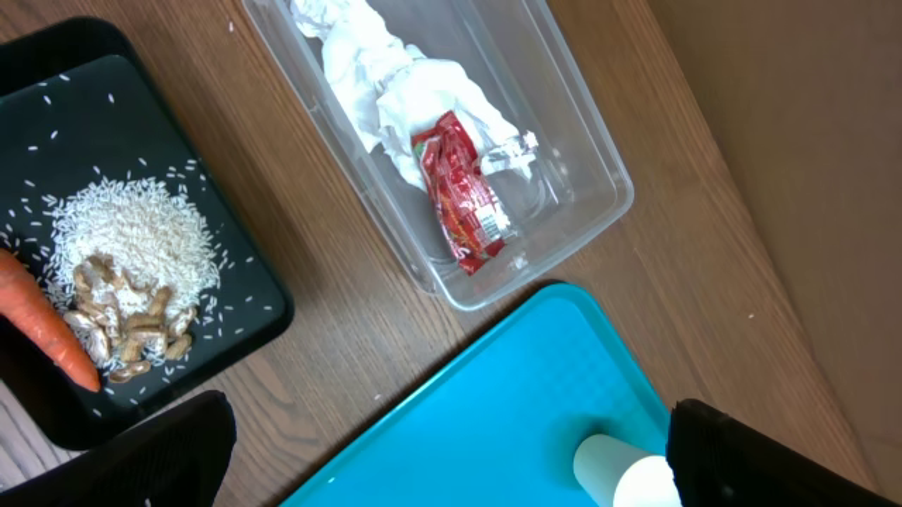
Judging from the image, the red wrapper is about 123 millimetres long.
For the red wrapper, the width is 50 millimetres.
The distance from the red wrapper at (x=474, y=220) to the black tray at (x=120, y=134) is 291 millimetres.
